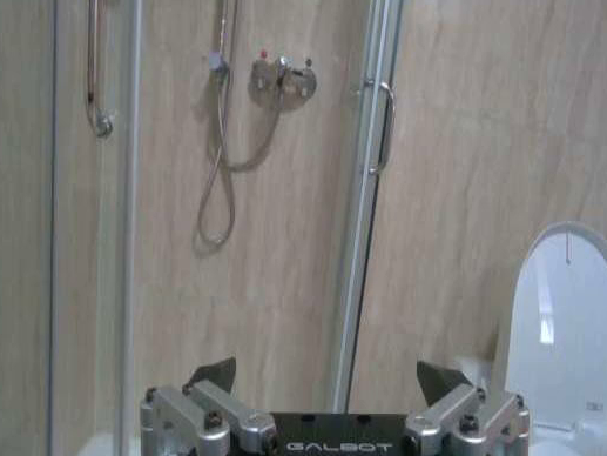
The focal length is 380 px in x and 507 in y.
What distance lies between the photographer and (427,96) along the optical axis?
1.254 m

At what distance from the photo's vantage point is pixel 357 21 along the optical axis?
3.940ft

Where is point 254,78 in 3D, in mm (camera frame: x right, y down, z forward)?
(-155, -354, 1230)

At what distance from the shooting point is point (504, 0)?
4.006ft

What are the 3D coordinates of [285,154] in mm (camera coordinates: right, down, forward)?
(-57, -178, 1262)

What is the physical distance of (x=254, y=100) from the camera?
1.240 meters

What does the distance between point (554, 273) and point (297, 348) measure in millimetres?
802

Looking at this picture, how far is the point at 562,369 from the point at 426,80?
0.759 metres

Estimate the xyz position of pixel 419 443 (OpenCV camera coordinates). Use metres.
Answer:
(0.044, 0.061, 0.142)

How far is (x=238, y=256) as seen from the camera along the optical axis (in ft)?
4.245

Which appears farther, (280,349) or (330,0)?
(280,349)

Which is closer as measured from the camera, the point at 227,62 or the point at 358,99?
the point at 358,99

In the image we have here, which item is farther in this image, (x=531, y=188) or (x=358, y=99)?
(x=531, y=188)

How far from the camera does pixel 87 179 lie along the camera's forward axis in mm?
1175

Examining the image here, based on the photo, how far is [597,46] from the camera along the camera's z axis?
4.069 ft

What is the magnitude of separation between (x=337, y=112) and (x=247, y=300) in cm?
55.6

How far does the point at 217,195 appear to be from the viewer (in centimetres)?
127.1

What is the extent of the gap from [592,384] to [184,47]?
55.57 inches

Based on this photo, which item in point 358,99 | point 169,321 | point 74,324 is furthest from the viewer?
point 169,321

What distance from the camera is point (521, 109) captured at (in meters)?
1.261

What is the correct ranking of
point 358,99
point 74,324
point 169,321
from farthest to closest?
1. point 169,321
2. point 74,324
3. point 358,99

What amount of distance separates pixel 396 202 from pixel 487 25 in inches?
19.91

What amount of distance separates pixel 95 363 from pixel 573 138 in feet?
5.617
